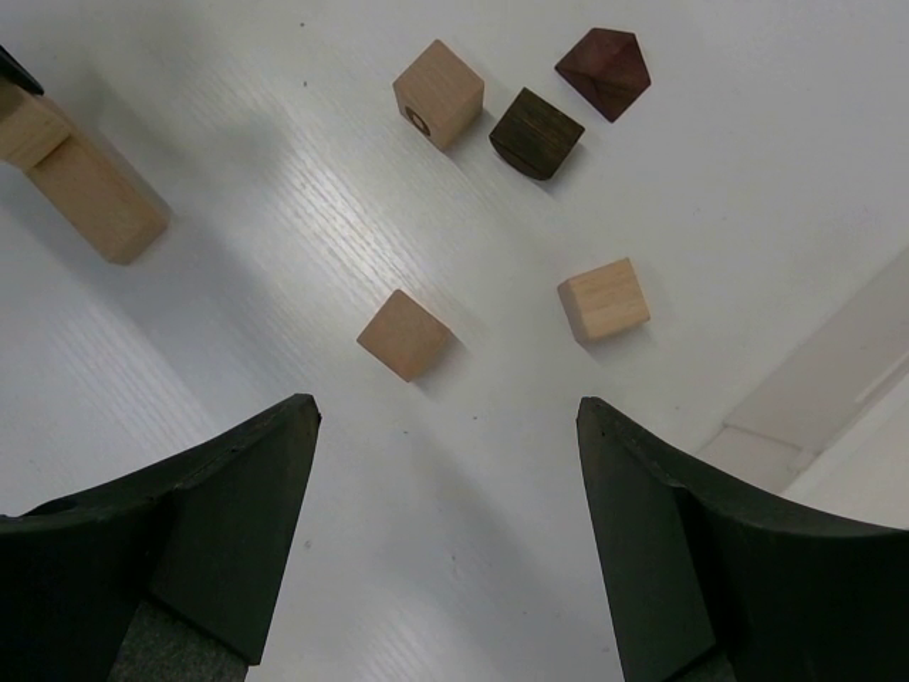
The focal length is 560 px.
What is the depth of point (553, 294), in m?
0.28
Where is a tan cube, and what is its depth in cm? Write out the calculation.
Position in the image: (404, 334)
Edge pixels: (388, 366), (430, 314)
Apparent span = √((430 − 388)² + (366 − 314)²) = 67 px
Actual span ≈ 2.9 cm
Depth = focal length × actual span ÷ apparent span = 560 × 2.9 ÷ 67 = 24.2 cm
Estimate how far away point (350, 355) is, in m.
0.27
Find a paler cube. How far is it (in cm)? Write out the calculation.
Position in the image: (604, 299)
Edge pixels: (566, 317), (641, 288)
Apparent span = √((641 − 566)² + (317 − 288)²) = 80 px
Actual span ≈ 3.6 cm
Depth = focal length × actual span ÷ apparent span = 560 × 3.6 ÷ 80 = 25.2 cm
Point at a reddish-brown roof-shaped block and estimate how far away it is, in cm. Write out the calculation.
Position in the image: (602, 71)
Edge pixels: (581, 39), (638, 96)
Apparent span = √((638 − 581)² + (96 − 39)²) = 81 px
Actual span ≈ 4.0 cm
Depth = focal length × actual span ÷ apparent span = 560 × 4.0 ÷ 81 = 27.7 cm
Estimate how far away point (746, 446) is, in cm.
23.7
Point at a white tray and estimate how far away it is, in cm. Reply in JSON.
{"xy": [817, 391], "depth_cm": 22.9}
